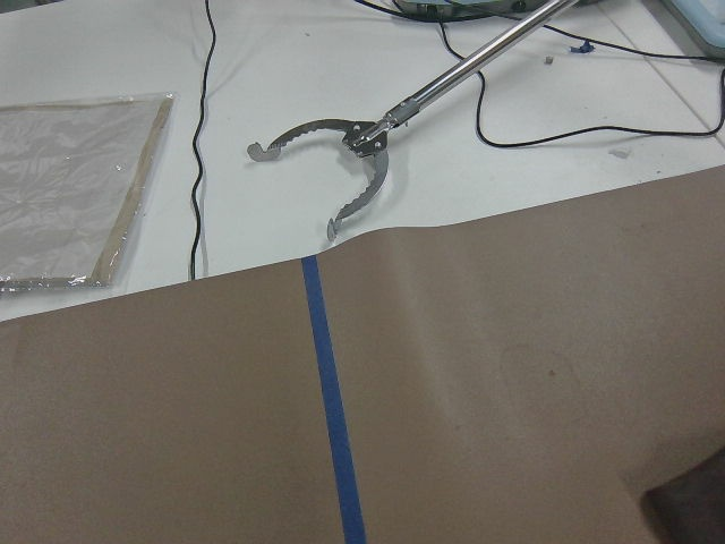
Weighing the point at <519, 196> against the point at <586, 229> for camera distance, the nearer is the point at <586, 229>.
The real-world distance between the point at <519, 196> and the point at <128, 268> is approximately 37.9 centimetres.
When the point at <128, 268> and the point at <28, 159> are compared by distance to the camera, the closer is the point at <128, 268>.
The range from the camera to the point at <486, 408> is 28.2 centimetres.
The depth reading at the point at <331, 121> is 56.7 centimetres.
